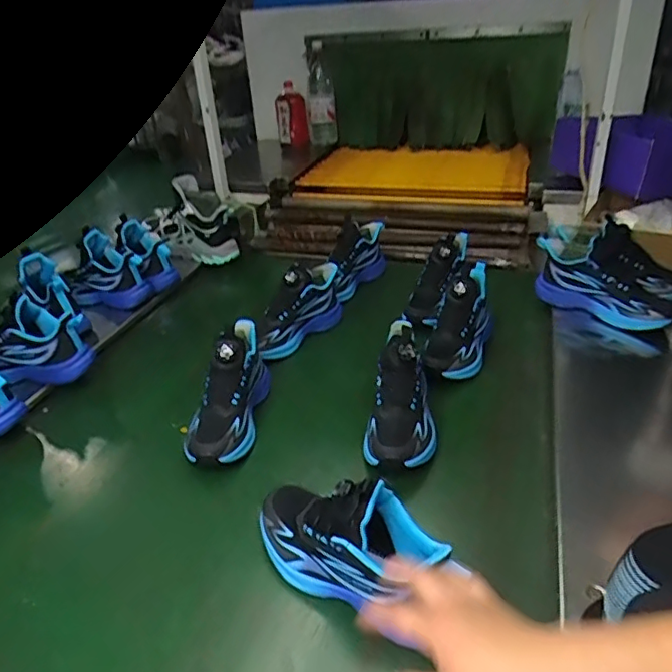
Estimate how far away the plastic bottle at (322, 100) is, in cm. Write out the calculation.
Edge pixels: (315, 40), (325, 147)
Physical span ≈ 32.2 cm
Apparent span = √((325 - 315)² + (147 - 40)²) = 107 px
Focal length ≈ 560 px
Depth = focal length · physical span / apparent span = 560 · 32.2 / 107 = 168.5 cm
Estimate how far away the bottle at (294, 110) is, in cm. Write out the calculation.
Edge pixels: (287, 80), (294, 148)
Physical span ≈ 20.1 cm
Apparent span = √((294 - 287)² + (148 - 80)²) = 68 px
Depth = focal length · physical span / apparent span = 560 · 20.1 / 68 = 165.5 cm
